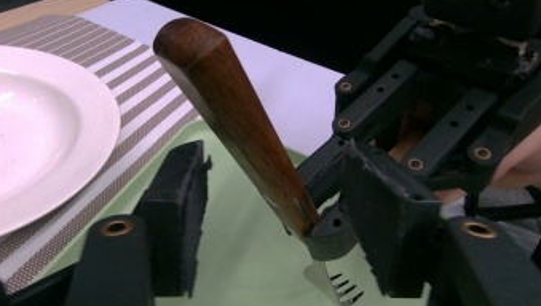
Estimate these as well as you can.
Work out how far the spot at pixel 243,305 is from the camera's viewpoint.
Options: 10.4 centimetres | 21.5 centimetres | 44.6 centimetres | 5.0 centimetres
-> 21.5 centimetres
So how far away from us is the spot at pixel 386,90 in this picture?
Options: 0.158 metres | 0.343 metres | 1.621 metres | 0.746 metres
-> 0.158 metres
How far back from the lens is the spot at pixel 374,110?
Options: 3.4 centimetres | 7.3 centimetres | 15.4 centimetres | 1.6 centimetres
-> 15.4 centimetres
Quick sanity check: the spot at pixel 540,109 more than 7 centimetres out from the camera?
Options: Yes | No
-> Yes
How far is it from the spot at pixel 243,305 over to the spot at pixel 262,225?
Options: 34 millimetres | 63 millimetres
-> 63 millimetres
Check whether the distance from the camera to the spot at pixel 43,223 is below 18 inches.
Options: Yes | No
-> Yes
